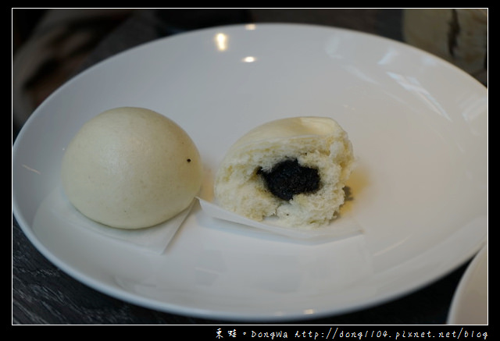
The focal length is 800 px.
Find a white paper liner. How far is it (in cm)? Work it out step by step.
Position in the image: (274, 226)
Edge pixels: (202, 209), (362, 232)
Size in pixels = sqrt((362 - 202)^2 + (232 - 209)^2) = 162 px
Real size ≈ 6.9 cm
Depth = focal length * real size / size in pixels = 800 * 6.9 / 162 = 34.1 cm
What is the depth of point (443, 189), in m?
0.352
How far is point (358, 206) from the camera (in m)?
0.352
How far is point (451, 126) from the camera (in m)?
0.382
